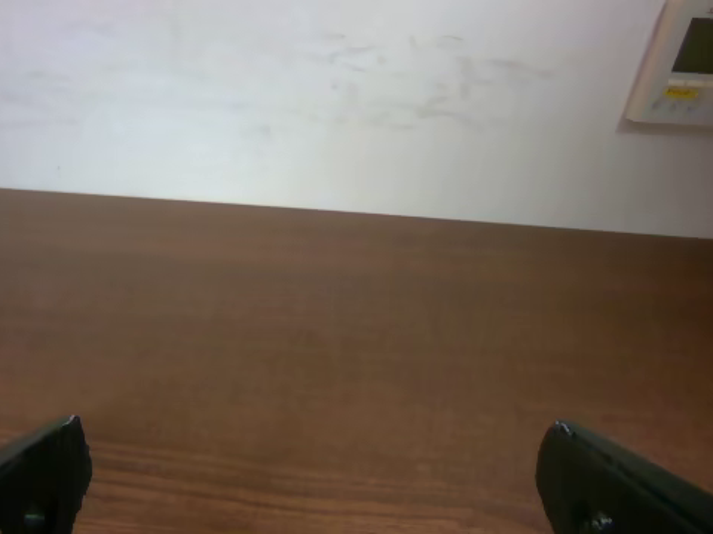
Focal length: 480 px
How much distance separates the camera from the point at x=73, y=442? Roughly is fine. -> Roughly 8 cm from the viewpoint.
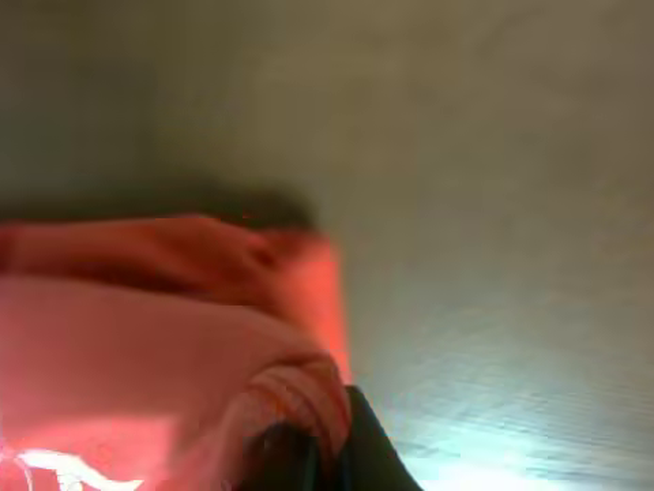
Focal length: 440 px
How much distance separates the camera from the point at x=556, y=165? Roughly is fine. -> Roughly 19 cm from the viewpoint.
